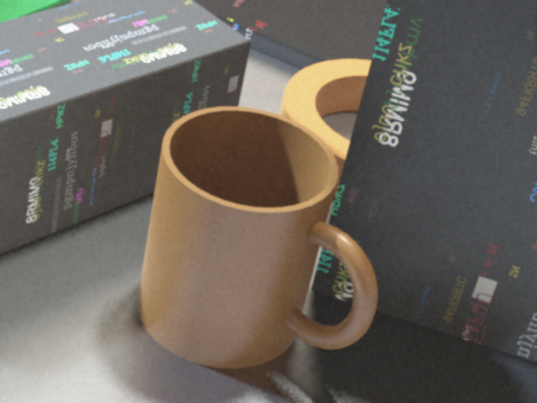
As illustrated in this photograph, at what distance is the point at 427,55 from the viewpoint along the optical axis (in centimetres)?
53.9

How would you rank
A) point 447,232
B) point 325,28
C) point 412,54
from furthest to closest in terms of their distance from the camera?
point 325,28 → point 447,232 → point 412,54

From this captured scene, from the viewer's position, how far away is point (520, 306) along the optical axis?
0.596 m

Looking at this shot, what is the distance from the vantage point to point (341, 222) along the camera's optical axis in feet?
1.960

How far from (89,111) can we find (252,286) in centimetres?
11.7

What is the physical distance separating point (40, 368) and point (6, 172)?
0.089 metres

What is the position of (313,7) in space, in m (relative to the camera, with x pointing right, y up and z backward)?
(0.028, 0.123, -0.828)

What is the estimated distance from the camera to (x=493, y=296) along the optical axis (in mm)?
597

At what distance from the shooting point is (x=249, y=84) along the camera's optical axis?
0.762m

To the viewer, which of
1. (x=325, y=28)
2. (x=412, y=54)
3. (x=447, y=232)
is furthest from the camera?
(x=325, y=28)

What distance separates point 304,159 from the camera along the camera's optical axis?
1.897 ft

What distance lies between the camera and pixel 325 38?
0.800 meters

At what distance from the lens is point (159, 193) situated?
1.795 feet

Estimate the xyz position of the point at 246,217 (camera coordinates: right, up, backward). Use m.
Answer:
(-0.009, -0.006, -0.522)

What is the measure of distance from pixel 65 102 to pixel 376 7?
0.320 meters

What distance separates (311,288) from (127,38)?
149 mm

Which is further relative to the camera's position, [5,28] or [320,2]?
[320,2]

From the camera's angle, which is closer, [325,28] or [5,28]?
[5,28]

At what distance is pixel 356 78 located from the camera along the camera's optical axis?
0.746m

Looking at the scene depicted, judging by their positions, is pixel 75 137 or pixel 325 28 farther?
pixel 325 28

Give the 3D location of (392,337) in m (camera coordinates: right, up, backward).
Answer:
(0.058, -0.063, -0.608)

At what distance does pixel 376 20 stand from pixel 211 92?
0.214 metres

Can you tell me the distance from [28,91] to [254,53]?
23.8cm
